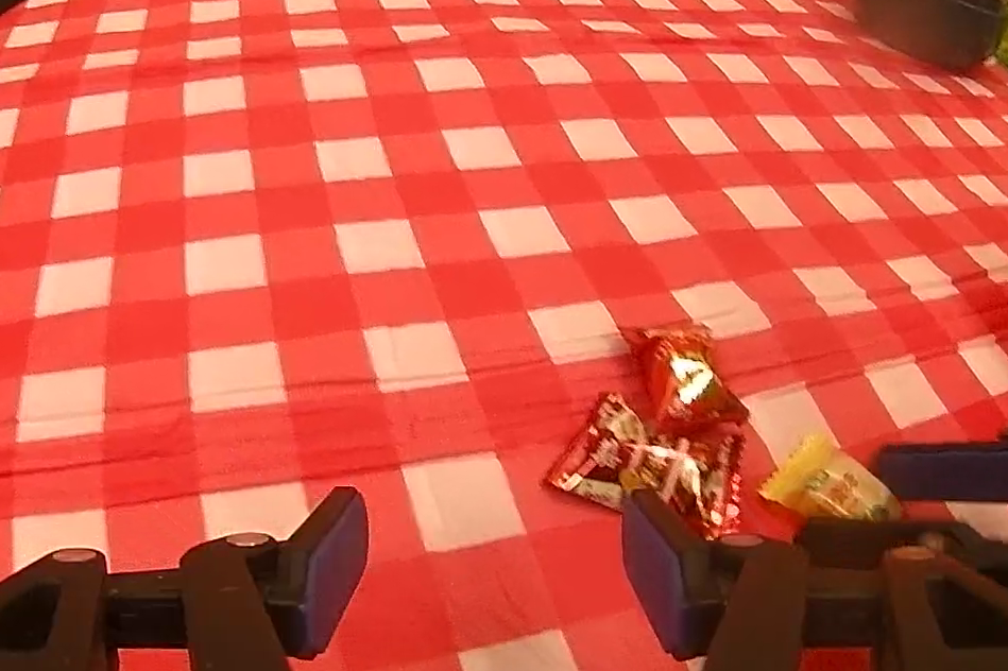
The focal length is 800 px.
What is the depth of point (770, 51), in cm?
43.5
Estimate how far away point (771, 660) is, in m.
0.07
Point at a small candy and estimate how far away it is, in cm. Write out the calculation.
Pixel: (675, 356)
Edges: (645, 388), (715, 364)
Size in the image = sqrt((715 - 645)^2 + (388 - 364)^2) = 74 px
True size: about 2.2 cm
Distance from the camera = focal length * true size / size in the image = 800 * 2.2 / 74 = 23.8 cm
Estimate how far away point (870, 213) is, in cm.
33.7
